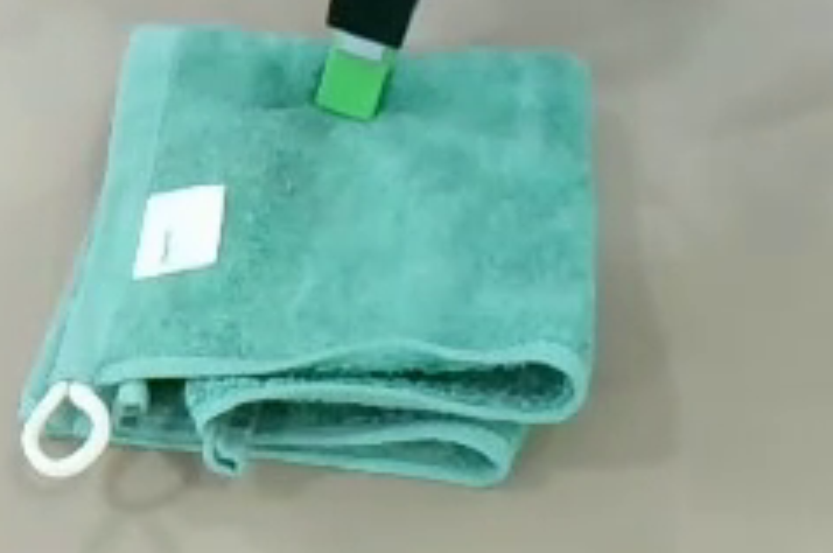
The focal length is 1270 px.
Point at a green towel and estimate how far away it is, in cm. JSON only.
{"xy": [390, 313], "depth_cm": 39.2}
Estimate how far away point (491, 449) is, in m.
0.388
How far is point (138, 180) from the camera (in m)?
0.437
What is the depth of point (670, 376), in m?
0.419
